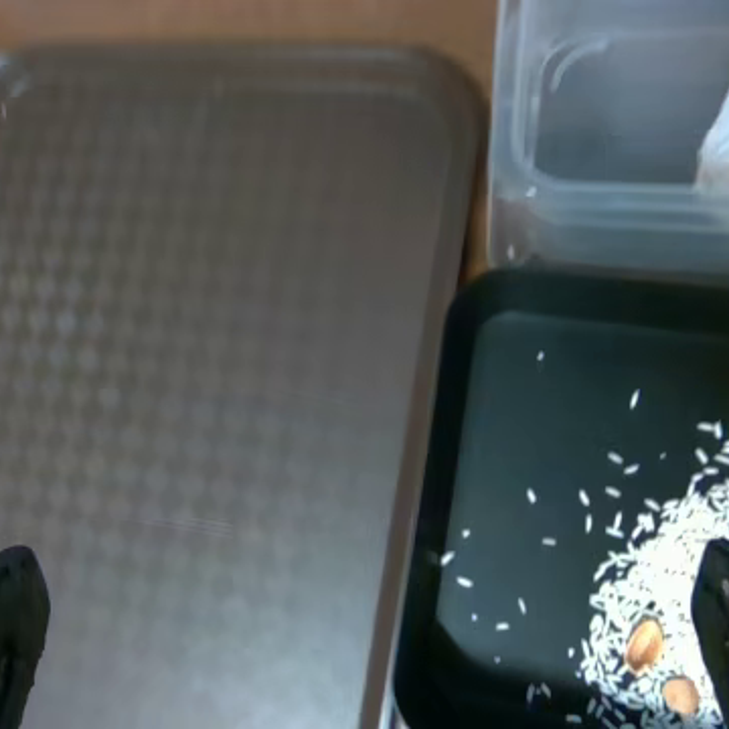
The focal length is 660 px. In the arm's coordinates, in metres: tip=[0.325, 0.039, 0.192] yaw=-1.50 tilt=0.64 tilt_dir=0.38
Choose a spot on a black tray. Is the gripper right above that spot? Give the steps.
Black tray: at (693, 345)
Spot straight below the gripper: (459, 522)
Error right in the image ≈ 0.100 m
Error up in the image ≈ 0.074 m
Image right, in the arm's axes = (cos(yaw), sin(yaw)) = (cos(-1.50), sin(-1.50)) = (0.071, -0.997)
Image up, in the arm's axes = (-sin(yaw), cos(yaw)) = (0.997, 0.071)
Move = error right * image right + error up * image up = 0.100 * (0.071, -0.997) + 0.074 * (0.997, 0.071) = (0.081, -0.094) m
Goal = tip + move = (0.325, 0.039) + (0.081, -0.094) = (0.406, -0.055) m
Length of the move = sqrt(0.081^2 + (-0.094)^2) = 0.124 m
Lined up (within 0.02 m)? 0.124 >= 0.02, so no
